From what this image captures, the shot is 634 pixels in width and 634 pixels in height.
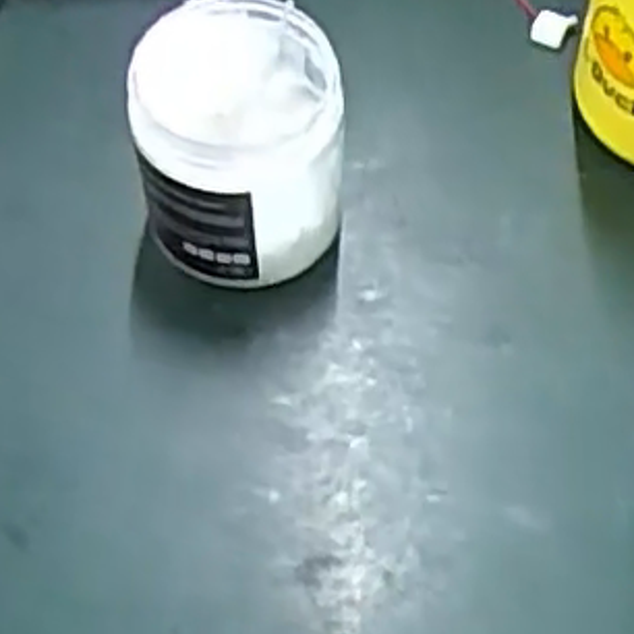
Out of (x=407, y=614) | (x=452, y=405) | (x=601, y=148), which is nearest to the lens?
(x=407, y=614)

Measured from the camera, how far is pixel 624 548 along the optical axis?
420mm

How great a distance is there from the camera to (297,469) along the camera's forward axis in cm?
43.2

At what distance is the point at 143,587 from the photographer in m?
0.412

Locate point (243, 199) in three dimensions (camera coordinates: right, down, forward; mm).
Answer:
(-25, -40, 419)

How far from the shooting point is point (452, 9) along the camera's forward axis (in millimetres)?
557

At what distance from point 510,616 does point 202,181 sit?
17.6 cm

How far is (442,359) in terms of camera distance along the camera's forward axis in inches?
18.06

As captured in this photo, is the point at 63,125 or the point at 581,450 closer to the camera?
the point at 581,450

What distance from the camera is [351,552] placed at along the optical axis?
1.358 feet

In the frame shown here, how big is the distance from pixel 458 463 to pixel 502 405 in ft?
0.100

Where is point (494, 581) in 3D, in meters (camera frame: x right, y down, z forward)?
(0.059, 0.087, 0.412)

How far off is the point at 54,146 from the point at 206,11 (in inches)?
4.71

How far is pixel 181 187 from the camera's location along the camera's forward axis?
0.420m

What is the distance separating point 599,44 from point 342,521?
20.4 cm

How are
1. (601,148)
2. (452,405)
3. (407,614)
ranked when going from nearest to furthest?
1. (407,614)
2. (452,405)
3. (601,148)

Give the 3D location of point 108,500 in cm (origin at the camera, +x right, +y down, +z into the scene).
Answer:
(-7.2, 6.4, 42.8)

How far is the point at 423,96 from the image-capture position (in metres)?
0.528

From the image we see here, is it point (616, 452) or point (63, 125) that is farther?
point (63, 125)

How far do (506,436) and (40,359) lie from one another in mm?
174

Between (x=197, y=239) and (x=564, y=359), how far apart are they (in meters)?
0.144

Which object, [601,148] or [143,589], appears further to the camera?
[601,148]

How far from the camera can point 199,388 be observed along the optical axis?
454mm
